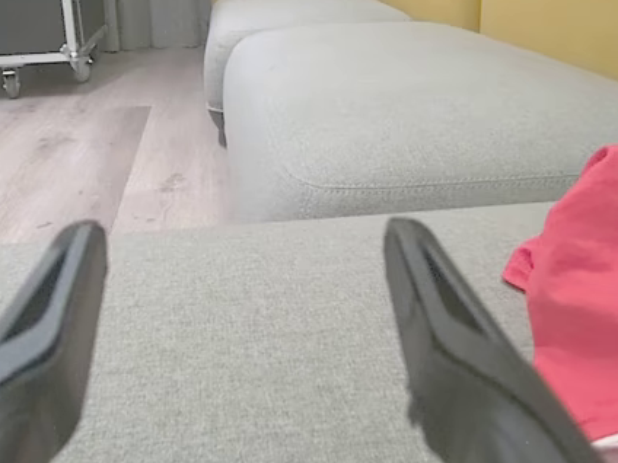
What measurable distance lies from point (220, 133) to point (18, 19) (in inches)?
41.13

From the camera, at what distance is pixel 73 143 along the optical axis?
205.3 centimetres

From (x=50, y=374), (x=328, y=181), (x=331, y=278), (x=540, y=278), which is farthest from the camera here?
(x=328, y=181)

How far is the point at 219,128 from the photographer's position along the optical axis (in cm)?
204.3

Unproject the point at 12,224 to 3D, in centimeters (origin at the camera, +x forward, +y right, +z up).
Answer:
(148.6, -63.8, 1.3)

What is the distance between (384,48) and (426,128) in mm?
493

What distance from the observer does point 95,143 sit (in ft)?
6.73

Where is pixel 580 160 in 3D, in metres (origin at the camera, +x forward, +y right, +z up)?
(0.752, 0.276, 0.073)

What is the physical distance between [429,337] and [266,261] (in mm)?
360

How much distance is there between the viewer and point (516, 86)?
0.95 meters

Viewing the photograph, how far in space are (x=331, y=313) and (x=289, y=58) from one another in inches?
37.03

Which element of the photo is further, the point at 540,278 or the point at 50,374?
the point at 540,278

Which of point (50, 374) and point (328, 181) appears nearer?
point (50, 374)

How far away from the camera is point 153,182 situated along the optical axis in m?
1.73

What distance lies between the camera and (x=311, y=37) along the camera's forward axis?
4.665 ft

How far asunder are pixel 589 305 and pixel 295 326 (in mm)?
139

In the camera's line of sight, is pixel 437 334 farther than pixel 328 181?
No

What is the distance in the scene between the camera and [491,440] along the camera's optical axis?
74 millimetres

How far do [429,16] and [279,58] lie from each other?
3.017ft

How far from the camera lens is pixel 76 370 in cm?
8.4

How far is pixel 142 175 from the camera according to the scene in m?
1.78

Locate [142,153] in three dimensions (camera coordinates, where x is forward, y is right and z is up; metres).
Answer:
(1.942, -0.464, 0.217)

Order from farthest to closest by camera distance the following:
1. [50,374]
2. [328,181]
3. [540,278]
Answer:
[328,181], [540,278], [50,374]
